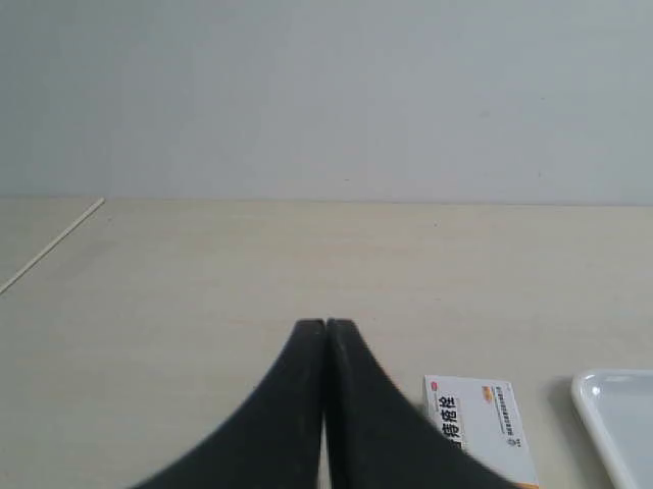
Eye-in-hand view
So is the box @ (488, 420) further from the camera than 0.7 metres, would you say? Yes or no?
No
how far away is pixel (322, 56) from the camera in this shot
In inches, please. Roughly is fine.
Around 25 inches
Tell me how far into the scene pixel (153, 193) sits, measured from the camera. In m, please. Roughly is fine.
Around 0.77 metres
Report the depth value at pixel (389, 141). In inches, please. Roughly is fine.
Around 27 inches
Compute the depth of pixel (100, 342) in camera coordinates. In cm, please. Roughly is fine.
Around 47 centimetres
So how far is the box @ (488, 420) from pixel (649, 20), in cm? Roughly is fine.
Around 52 centimetres
